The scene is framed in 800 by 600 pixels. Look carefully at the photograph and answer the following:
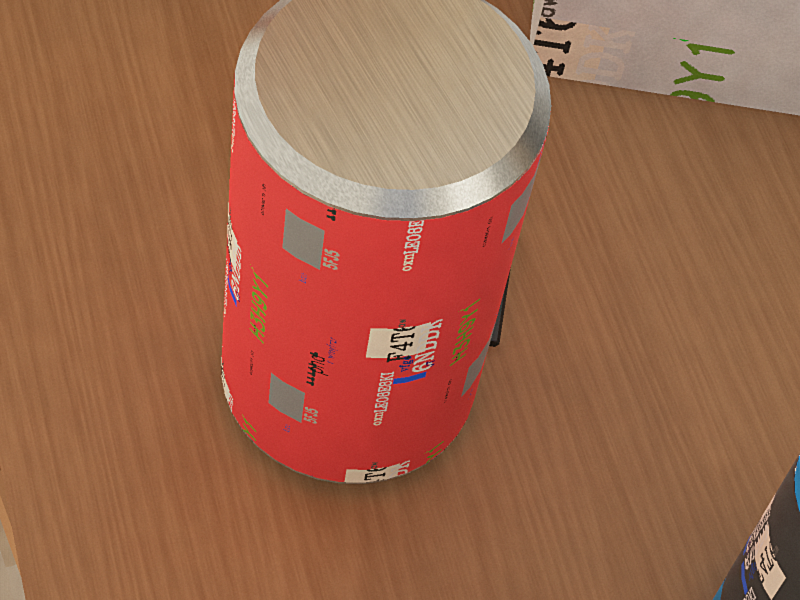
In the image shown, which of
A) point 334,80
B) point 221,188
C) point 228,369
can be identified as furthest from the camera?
point 221,188

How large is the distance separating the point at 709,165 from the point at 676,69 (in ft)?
0.10

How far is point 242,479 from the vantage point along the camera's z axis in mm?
462

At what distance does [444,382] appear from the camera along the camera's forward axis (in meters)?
0.43

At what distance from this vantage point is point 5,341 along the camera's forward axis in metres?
0.48

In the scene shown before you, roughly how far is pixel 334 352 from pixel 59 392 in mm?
95

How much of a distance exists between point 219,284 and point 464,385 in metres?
0.08

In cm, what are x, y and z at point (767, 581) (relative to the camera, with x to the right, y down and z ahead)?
(8.1, 6.2, 40.7)

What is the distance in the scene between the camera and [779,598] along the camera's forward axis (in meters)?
0.40

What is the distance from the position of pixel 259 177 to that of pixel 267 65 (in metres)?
0.02

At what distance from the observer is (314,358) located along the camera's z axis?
16.28 inches

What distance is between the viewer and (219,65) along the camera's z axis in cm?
53.4

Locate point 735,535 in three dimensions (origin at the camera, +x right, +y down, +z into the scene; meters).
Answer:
(0.085, 0.060, 0.468)

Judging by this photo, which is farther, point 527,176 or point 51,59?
point 51,59

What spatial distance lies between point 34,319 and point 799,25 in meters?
0.22

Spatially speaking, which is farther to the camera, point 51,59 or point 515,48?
point 51,59

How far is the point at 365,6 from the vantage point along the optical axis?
38.9cm

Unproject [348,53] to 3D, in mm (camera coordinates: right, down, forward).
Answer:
(-11, -51, 381)

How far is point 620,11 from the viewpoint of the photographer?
0.52 m

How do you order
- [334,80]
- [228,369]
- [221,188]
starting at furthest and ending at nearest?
[221,188]
[228,369]
[334,80]

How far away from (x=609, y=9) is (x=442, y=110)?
0.512 ft

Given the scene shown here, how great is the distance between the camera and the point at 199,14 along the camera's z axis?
54.4 cm

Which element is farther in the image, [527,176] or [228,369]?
[228,369]
